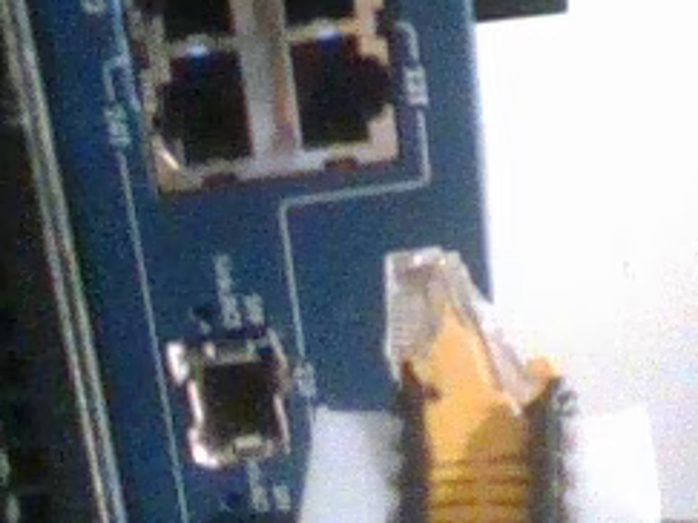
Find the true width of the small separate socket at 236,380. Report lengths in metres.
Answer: 0.012 metres.
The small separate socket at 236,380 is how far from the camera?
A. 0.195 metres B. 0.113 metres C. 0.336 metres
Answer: A.
